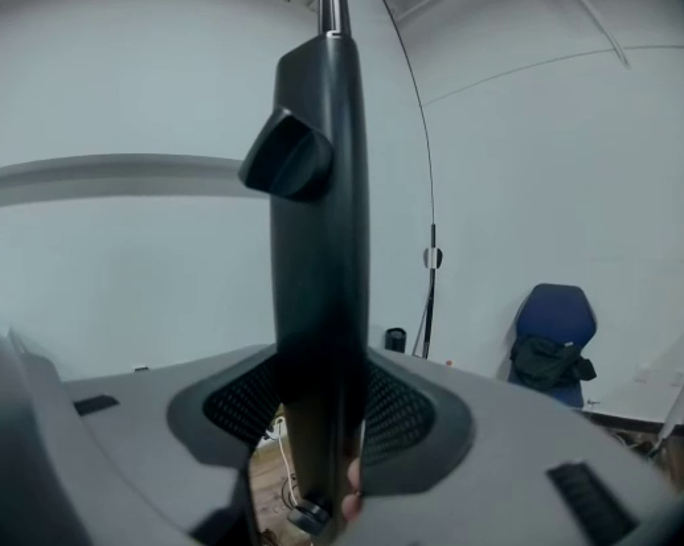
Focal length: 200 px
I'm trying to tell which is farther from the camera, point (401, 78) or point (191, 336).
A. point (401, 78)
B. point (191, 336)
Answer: A
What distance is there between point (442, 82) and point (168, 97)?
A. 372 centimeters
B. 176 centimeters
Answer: B
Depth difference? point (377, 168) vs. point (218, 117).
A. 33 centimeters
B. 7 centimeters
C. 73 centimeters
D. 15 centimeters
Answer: C
